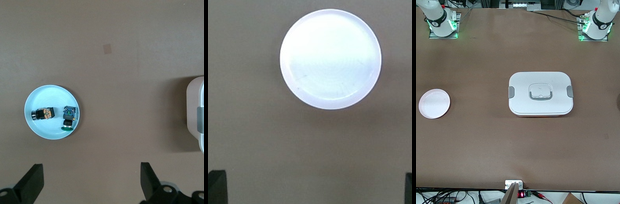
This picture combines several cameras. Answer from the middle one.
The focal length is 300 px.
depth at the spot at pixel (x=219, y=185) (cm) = 15.1
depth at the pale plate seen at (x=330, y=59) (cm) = 55.9
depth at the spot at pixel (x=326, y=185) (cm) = 64.1
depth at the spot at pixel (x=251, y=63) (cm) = 58.7
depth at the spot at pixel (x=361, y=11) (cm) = 53.3
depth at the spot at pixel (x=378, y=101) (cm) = 57.8
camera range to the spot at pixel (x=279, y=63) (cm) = 58.0
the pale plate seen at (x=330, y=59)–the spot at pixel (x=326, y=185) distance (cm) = 26.1
